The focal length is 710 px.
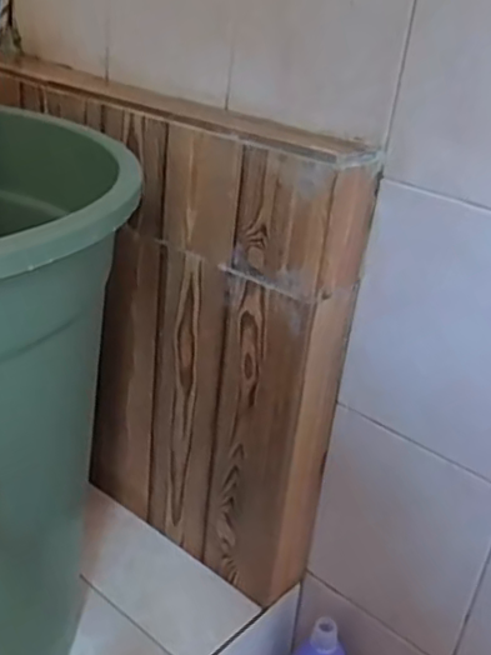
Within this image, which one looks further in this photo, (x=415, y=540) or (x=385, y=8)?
(x=415, y=540)

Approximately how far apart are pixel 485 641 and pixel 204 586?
319 millimetres

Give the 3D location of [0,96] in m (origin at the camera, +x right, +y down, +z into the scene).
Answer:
(-0.295, -0.277, 0.855)

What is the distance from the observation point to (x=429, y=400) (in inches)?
27.42

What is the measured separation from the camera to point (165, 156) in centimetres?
72.3

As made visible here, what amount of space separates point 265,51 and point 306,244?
0.212 metres

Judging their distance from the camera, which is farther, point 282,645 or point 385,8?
point 282,645

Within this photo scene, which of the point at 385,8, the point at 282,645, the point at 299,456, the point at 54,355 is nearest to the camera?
the point at 54,355

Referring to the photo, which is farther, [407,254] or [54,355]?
[407,254]

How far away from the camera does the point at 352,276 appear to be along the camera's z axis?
0.701 meters

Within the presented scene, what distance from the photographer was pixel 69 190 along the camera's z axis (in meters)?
0.656

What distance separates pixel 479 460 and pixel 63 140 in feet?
1.604

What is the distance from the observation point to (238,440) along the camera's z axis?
2.537 ft

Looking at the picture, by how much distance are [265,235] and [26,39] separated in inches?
20.13

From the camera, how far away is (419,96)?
60.9 cm

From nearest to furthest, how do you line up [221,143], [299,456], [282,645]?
[221,143], [299,456], [282,645]

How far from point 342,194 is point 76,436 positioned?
31.8 centimetres

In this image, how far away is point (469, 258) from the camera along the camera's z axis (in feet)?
2.050

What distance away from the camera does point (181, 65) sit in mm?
789

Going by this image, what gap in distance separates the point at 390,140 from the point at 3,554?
1.552 ft

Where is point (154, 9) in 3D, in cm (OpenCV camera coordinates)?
(-10.1, -35.1, 78.9)

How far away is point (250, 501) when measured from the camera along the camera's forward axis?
79.0 centimetres

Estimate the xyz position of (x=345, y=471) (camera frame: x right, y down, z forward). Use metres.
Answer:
(0.111, 0.161, 0.794)
